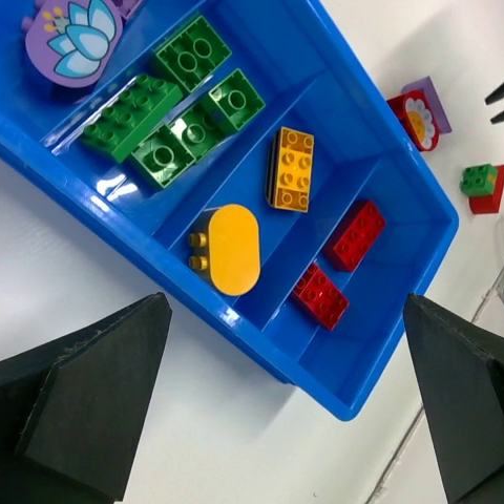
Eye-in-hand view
Give me the width of the yellow lego @ [223, 238], please.
Roughly 4.5cm.

Please report the distance between the lens and the purple lego @ [74, 36].
22.8cm or so.

